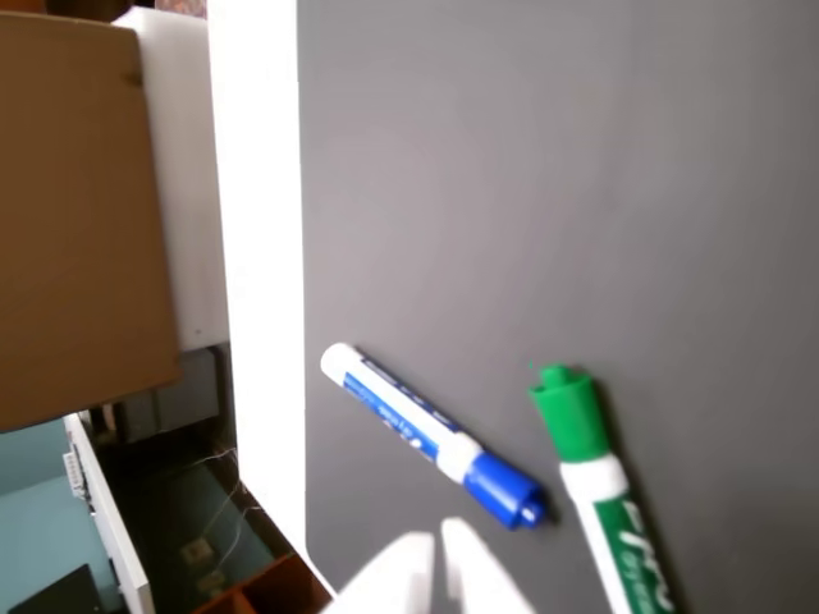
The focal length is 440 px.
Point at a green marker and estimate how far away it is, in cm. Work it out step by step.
Location: (593, 472)
Opposite edges: (575, 501), (628, 482)
Size in the image = sqrt((628 - 575)^2 + (501 - 482)^2) = 56 px
Real size ≈ 1.6 cm
Distance from the camera = focal length * real size / size in the image = 440 * 1.6 / 56 = 12.6 cm
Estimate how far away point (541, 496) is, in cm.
16.7
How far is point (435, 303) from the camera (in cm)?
19.2
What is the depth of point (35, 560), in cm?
236.5
